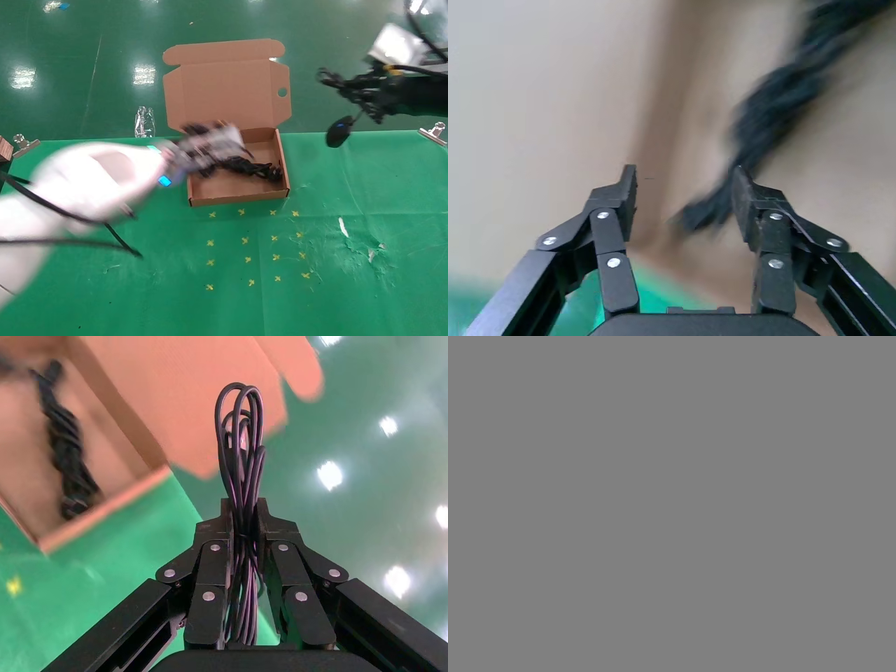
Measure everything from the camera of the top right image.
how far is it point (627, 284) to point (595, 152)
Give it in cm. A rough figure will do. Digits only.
19
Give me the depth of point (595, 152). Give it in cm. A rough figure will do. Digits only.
26
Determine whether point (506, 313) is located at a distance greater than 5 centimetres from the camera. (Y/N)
Y.
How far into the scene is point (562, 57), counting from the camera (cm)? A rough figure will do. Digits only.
26
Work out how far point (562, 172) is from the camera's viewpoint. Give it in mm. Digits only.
263
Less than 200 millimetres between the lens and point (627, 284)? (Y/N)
Y.
